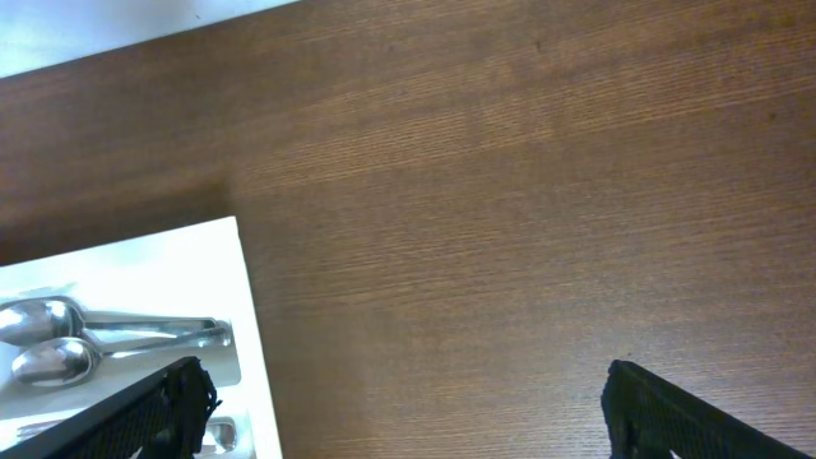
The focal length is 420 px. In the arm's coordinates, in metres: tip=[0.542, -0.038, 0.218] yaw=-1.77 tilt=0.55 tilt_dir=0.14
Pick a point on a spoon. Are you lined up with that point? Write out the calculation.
Spoon: pixel (58, 362)
Going straight down, the gripper lands at: (465, 300)
Offset right in the image ≈ -0.329 m
Offset up in the image ≈ -0.055 m
Image right, in the arm's axes = (cos(yaw), sin(yaw)) = (cos(-1.77), sin(-1.77)) = (-0.198, -0.980)
Image up, in the arm's axes = (-sin(yaw), cos(yaw)) = (0.980, -0.198)
Move = offset right * image right + offset up * image up = -0.329 * (-0.198, -0.980) + (-0.055) * (0.980, -0.198) = (0.011, 0.333) m
New position = tip + move = (0.542, -0.038) + (0.011, 0.333) = (0.553, 0.295) m
Length of the move = sqrt(0.011^2 + 0.333^2) = 0.333 m
Lined up (within 0.02 m)? 0.333 >= 0.02, so no
